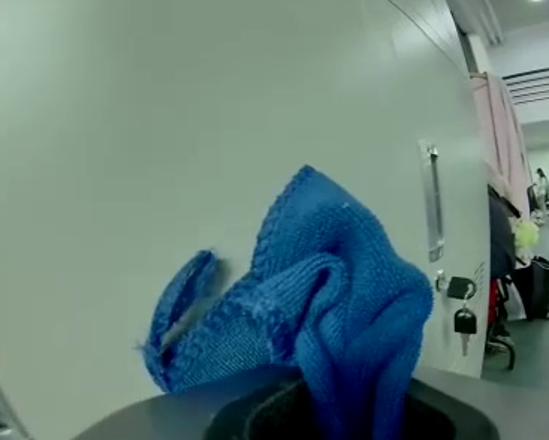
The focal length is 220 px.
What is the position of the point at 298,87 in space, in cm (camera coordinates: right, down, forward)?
(0.9, -6.3, 10.2)

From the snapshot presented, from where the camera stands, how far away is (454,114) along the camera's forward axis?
8.28 inches

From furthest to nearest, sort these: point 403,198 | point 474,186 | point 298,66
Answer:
point 474,186, point 403,198, point 298,66

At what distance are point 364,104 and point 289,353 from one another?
5.50 inches

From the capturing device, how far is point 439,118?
0.599 ft

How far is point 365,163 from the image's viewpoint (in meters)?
0.122

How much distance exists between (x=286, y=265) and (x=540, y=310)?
5.545 ft

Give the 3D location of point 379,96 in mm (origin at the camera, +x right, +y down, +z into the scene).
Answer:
(65, -86, 134)

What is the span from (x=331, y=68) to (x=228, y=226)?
103 millimetres

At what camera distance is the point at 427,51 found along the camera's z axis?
0.186 meters

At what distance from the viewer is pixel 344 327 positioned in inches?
2.58

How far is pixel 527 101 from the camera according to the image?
2459 mm

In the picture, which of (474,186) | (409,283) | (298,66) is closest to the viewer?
(409,283)

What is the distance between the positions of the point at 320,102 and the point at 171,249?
0.310 feet

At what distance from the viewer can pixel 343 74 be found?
118 mm

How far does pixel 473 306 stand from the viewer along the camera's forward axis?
0.229m

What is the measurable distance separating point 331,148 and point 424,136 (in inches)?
4.59

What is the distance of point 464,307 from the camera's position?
0.139m

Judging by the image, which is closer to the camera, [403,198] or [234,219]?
[234,219]

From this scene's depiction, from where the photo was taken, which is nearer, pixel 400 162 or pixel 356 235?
pixel 356 235

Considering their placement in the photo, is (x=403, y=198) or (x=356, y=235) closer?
(x=356, y=235)

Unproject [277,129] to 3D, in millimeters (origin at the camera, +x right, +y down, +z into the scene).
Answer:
(0, -38, 96)

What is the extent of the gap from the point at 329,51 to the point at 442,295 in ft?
0.731
